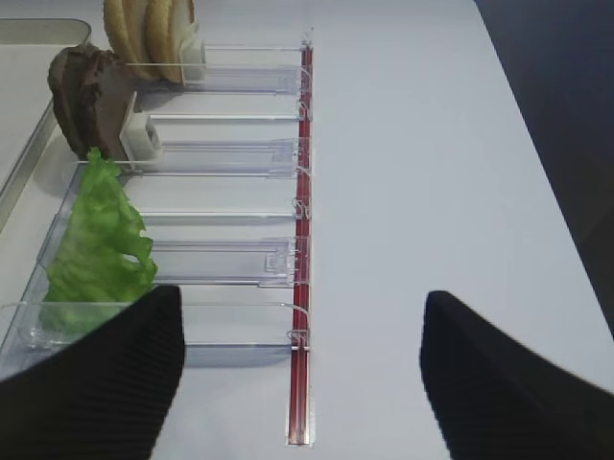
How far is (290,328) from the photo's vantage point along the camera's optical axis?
310 millimetres

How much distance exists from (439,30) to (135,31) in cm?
32.5

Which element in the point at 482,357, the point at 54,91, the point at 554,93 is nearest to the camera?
the point at 482,357

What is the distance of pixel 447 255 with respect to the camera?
1.131ft

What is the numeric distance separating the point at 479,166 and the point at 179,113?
0.275 metres

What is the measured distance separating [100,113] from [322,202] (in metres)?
0.174

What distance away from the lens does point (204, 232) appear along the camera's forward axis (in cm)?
35.8

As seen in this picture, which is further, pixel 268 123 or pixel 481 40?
pixel 481 40

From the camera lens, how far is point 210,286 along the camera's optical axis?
1.080ft

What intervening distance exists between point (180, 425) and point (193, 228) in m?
0.143

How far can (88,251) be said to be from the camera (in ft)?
0.917

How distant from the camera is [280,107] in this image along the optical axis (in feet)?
1.466

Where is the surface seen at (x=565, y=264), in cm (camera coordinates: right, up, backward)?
(18.4, -3.5, -34.1)

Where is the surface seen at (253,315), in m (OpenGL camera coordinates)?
(-0.038, -0.067, -0.315)

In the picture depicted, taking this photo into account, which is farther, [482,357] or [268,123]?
[268,123]

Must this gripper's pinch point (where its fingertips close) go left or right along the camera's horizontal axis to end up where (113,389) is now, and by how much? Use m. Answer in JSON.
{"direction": "left", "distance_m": 0.033}

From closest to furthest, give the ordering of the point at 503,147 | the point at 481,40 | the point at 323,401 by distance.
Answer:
the point at 323,401 < the point at 503,147 < the point at 481,40

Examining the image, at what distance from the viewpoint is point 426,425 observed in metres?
0.273

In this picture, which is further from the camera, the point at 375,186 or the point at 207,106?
the point at 207,106

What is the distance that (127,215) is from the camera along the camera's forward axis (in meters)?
0.263

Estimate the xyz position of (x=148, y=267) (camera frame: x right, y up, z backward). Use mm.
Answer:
(-94, -30, -274)

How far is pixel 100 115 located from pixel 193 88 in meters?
0.151

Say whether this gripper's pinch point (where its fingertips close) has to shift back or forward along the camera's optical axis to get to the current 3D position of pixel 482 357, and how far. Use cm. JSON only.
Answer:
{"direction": "back", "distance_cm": 3.5}

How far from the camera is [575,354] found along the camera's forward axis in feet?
0.982

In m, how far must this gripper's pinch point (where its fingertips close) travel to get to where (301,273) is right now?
0.213

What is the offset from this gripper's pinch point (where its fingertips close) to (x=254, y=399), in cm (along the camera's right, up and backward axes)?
(-3.3, -8.5, -16.0)

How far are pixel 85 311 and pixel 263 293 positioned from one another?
0.111 meters
